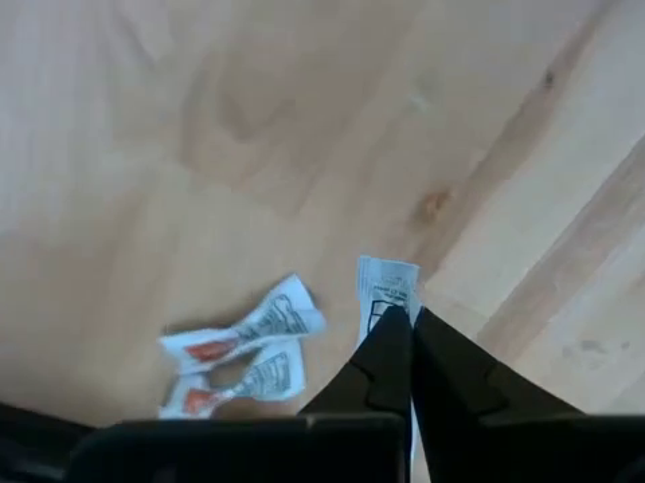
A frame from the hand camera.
(1) What's the straight distance from point (387,50) over to point (54,324)?
A: 6.0 inches B: 1.0 inches C: 3.3 inches D: 1.8 inches
Solution: A: 6.0 inches
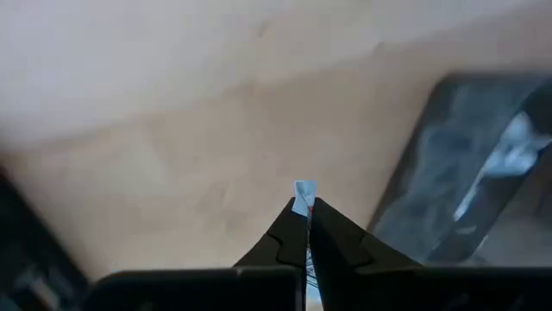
(2) What's the straight distance from point (461,155) over to point (65,273)?
A: 21.2 inches B: 13.7 inches
Solution: B: 13.7 inches
